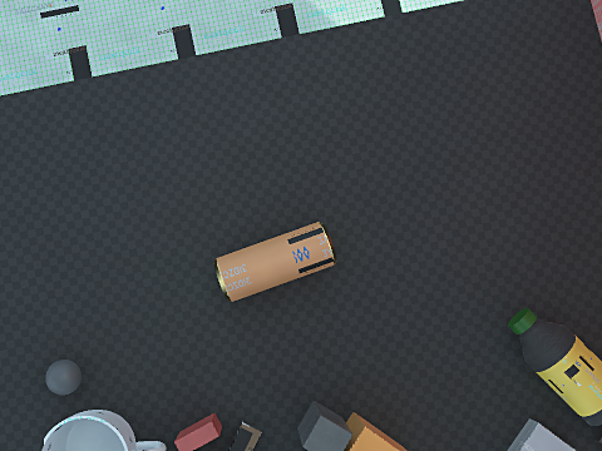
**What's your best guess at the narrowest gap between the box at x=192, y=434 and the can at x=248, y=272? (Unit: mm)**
129

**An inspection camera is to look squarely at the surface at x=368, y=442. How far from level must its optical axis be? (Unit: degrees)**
90

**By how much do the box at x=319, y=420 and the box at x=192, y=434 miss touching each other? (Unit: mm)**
87

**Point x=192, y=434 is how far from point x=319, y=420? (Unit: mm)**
142

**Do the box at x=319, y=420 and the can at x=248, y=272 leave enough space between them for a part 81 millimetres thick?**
Yes

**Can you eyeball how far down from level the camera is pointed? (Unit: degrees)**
84

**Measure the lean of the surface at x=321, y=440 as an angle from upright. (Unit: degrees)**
90

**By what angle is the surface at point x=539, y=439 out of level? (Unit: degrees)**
0

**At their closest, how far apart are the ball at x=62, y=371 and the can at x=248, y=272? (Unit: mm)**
186

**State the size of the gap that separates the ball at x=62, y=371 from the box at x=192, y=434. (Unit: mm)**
126

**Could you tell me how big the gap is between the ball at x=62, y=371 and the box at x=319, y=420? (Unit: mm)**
254

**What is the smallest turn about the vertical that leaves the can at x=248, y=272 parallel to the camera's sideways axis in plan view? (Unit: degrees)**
20

